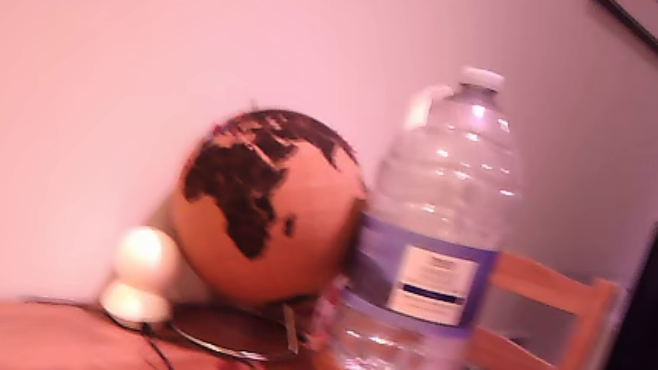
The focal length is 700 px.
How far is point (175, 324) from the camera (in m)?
0.88
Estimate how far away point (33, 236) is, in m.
0.83
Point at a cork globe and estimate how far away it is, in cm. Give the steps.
Pixel: (270, 195)
Opposite edges: (231, 300), (300, 114)
Apparent size = √((300 − 231)² + (300 − 114)²) = 198 px
True size ≈ 23.3 cm
Distance = focal length × true size / apparent size = 700 × 23.3 / 198 = 82.4 cm
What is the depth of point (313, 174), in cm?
76.6
